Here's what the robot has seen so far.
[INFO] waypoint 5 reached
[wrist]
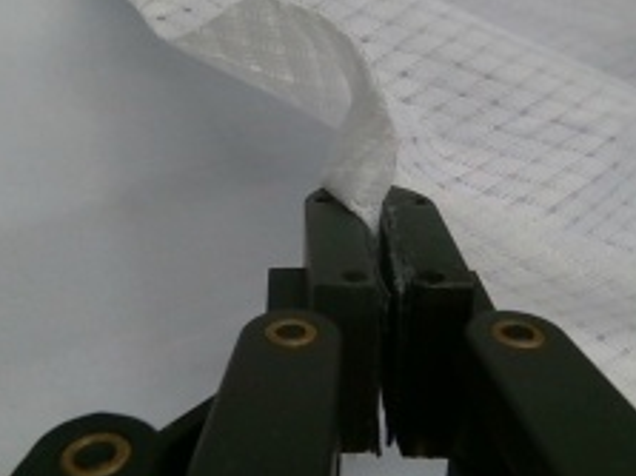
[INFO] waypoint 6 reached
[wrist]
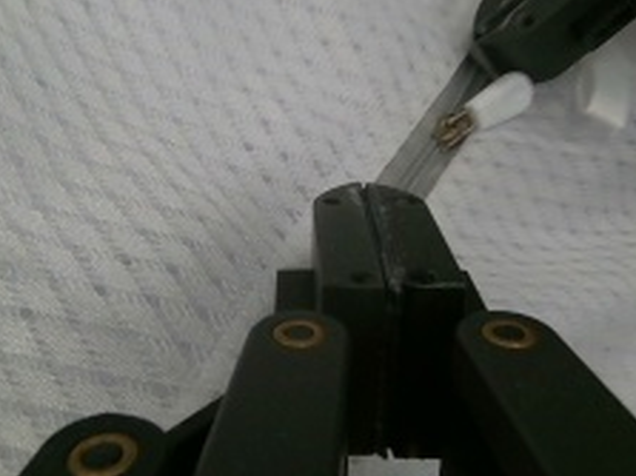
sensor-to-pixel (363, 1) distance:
156 mm.
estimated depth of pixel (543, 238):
152 mm.
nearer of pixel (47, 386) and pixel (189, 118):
Pixel (47, 386).
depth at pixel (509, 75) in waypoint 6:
150 mm.
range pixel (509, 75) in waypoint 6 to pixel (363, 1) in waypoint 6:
41 mm.
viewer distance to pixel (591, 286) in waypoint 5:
181 mm.
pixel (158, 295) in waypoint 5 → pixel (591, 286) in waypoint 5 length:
123 mm.
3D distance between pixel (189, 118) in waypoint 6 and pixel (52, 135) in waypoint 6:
28 mm.
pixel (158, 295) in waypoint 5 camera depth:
140 mm.
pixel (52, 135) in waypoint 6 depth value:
119 mm.
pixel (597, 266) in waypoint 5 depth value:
185 mm.
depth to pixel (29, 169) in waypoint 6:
116 mm.
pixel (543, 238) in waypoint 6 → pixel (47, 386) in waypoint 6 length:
114 mm.
